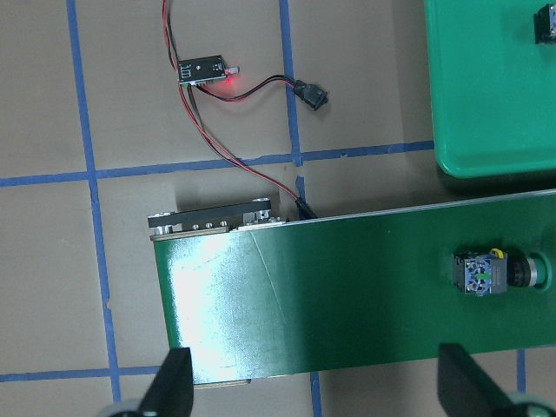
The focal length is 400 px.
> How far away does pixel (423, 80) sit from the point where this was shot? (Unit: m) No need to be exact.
I'd say 0.45 meters.
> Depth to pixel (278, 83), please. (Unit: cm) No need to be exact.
Roughly 45 centimeters from the viewpoint.
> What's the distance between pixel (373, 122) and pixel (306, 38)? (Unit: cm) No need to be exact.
12 centimeters
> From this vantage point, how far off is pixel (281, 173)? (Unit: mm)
It's about 462 millimeters away.
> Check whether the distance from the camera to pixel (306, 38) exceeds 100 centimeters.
no
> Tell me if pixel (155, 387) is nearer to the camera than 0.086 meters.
no
